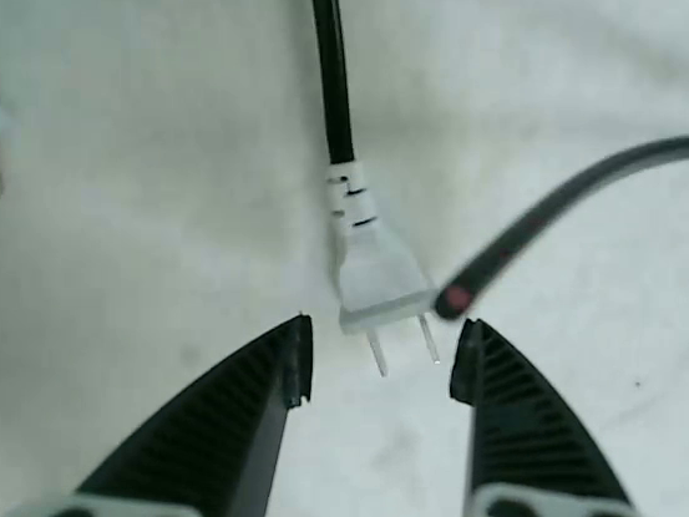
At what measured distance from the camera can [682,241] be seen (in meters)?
0.14

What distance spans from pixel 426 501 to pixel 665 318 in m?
0.09

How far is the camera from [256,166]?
13.2 cm

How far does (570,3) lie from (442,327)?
0.08 meters

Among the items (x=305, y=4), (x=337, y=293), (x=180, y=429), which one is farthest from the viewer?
(x=337, y=293)

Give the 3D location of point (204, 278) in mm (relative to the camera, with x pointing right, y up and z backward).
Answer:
(-36, -5, -144)

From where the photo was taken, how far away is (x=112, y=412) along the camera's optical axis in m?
0.16

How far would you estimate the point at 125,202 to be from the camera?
13.5 centimetres

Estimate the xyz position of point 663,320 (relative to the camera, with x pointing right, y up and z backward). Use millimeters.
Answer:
(82, -16, -148)

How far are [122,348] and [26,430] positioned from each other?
0.140ft

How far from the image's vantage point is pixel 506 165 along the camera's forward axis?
0.13 meters

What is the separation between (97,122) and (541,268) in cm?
11.1

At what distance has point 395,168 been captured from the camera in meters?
0.13

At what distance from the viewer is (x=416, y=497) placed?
0.571ft

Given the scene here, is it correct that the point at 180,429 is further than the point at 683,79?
No

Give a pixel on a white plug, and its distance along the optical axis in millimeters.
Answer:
(378, 280), 143 millimeters

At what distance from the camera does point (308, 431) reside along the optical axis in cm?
16.3

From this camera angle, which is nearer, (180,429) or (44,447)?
(180,429)
